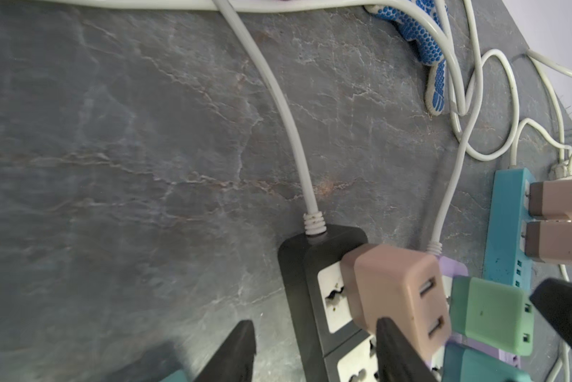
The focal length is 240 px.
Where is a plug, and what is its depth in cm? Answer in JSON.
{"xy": [555, 239], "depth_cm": 26.5}
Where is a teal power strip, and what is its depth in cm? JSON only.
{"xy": [508, 266], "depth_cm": 27.3}
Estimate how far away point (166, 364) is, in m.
0.119
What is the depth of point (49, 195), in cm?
10.1
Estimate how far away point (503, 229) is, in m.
0.291
